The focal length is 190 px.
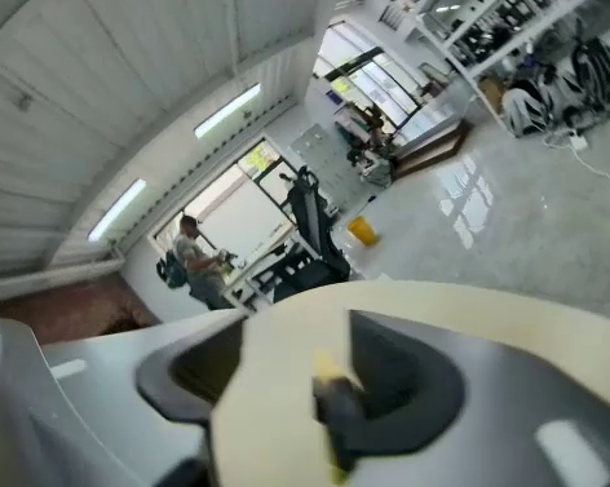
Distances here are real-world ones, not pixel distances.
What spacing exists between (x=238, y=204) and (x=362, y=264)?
10.074ft

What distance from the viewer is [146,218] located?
11.271 ft

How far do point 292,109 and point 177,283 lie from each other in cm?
422.3

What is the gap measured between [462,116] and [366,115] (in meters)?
2.507

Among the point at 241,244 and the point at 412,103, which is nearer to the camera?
the point at 241,244

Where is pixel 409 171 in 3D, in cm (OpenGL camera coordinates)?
(158.1, 105.0, -262.7)

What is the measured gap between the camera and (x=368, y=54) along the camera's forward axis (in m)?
4.464

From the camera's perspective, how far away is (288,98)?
3.817 metres

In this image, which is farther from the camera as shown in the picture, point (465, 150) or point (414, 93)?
point (414, 93)

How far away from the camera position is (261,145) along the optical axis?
3.937 m

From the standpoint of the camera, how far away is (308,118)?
3.941 meters

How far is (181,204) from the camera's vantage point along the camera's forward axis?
368.3 cm

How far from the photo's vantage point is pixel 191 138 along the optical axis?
2.665 meters

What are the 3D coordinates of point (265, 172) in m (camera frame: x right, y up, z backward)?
(-0.873, 1.572, -4.075)

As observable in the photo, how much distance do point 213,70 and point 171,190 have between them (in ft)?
8.887

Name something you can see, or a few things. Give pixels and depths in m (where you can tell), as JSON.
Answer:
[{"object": "person", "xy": [188, 252], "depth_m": 1.734}, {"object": "knife", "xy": [332, 399]}]

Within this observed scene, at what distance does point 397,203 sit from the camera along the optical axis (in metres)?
2.314

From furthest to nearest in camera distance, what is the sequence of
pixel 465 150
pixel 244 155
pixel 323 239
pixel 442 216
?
pixel 244 155 > pixel 465 150 > pixel 442 216 > pixel 323 239
